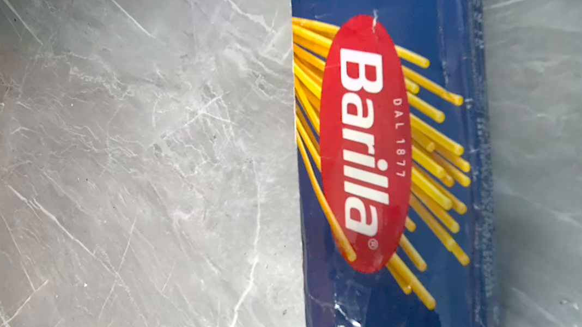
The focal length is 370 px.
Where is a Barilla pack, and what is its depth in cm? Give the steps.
Position in the image: (388, 50)
Edge pixels: (300, 173), (489, 164)
Apparent span = √((489 - 300)² + (173 - 164)²) = 189 px
Actual span ≈ 6.7 cm
Depth = focal length · actual span / apparent span = 370 · 6.7 / 189 = 13.1 cm
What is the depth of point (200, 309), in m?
0.211
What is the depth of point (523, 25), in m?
0.144
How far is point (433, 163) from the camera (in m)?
0.122
